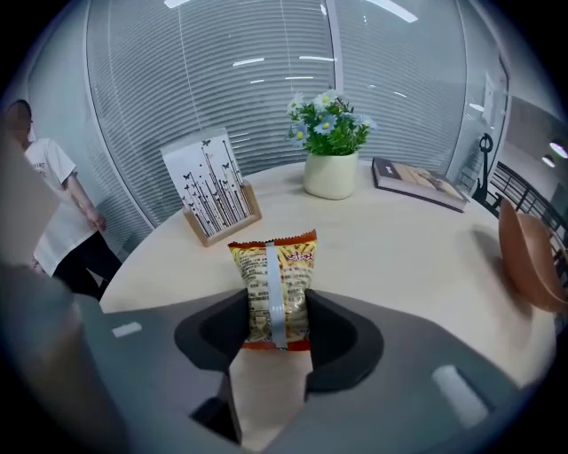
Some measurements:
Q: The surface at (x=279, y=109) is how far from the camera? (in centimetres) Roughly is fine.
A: 41 cm
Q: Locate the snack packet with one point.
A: (x=272, y=285)
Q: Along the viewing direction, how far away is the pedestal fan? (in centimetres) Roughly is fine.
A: Pedestal fan not visible
